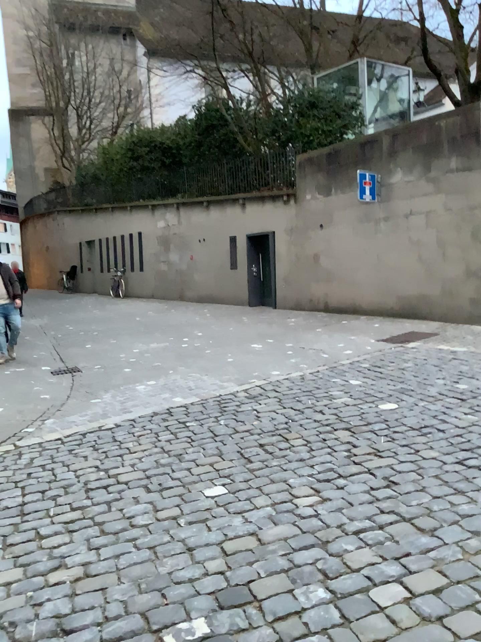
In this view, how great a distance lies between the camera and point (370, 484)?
2.97m

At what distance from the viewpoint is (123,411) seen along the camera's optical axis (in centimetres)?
485

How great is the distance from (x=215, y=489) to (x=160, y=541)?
0.62 m

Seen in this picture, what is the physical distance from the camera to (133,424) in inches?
178

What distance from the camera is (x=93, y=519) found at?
2.85 m

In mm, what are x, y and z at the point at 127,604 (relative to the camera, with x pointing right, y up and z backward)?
(-434, -1127, -2062)

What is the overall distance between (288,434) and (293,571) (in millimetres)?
1836

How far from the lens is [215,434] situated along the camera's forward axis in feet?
13.6

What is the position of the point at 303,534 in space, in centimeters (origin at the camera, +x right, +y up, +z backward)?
(30, -102, -247)

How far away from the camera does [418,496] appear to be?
2.76m

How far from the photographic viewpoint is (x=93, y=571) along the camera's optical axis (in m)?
2.33

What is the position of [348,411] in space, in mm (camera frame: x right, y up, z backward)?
(900, -805, -4395)

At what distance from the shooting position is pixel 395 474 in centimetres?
308

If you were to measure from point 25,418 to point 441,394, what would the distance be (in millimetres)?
3749

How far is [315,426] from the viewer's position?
4.10m

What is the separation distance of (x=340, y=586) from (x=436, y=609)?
13.7 inches
